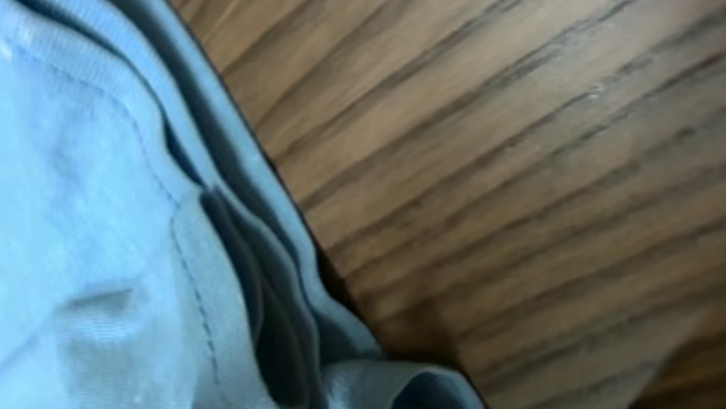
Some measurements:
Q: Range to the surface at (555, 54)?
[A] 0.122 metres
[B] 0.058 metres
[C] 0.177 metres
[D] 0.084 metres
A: [D] 0.084 metres
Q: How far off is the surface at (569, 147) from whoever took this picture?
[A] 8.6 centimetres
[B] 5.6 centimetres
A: [A] 8.6 centimetres
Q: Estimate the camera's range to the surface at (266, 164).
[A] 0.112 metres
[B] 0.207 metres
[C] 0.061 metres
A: [A] 0.112 metres
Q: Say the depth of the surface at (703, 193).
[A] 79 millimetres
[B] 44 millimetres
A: [A] 79 millimetres
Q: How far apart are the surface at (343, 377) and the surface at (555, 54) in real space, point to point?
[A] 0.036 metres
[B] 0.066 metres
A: [B] 0.066 metres
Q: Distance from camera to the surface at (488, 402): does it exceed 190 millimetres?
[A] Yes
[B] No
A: [B] No
